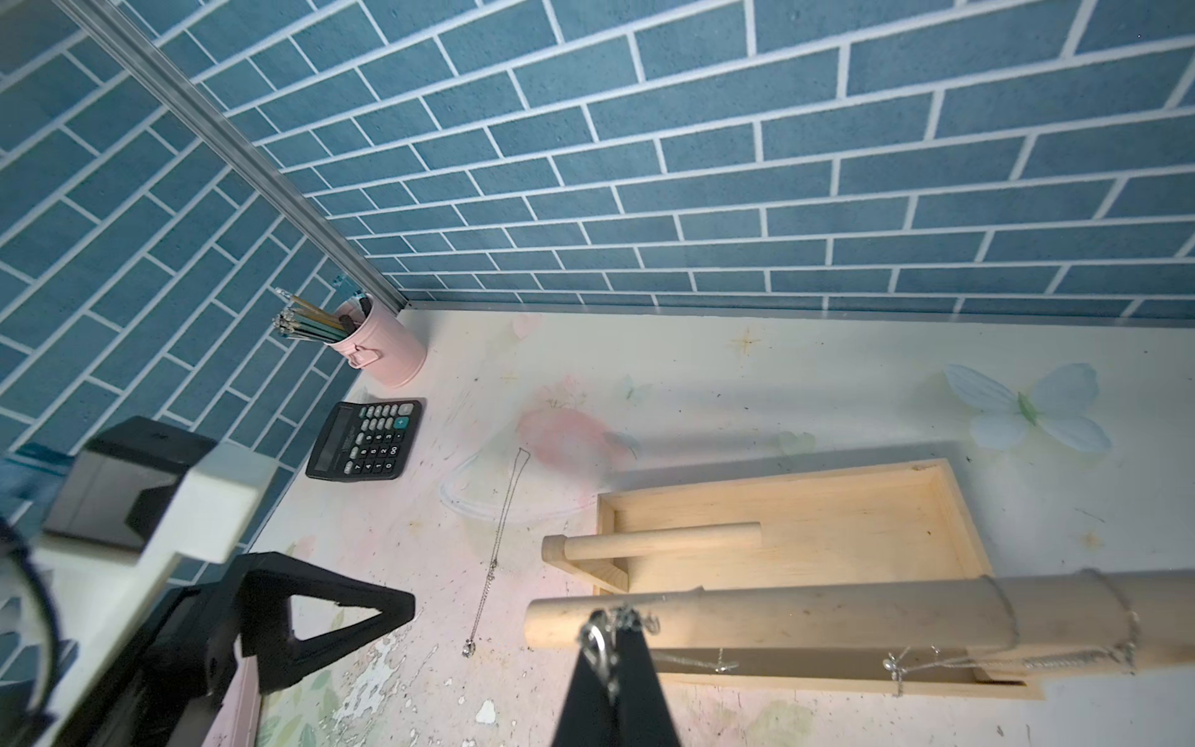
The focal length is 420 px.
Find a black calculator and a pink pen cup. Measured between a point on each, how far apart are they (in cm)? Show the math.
Black calculator: pixel (367, 434), depth ≈ 63.0 cm
Pink pen cup: pixel (379, 348), depth ≈ 63.7 cm
Difference across the image ≈ 12.1 cm
Depth difference = 63.7 - 63.0 = 0.7 cm
Straight-line distance = √(difference across the image² + depth difference²) = √(12.1² + 0.7²) = 12.1 cm
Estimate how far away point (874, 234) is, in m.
0.411
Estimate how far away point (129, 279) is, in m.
0.540
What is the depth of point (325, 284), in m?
0.748
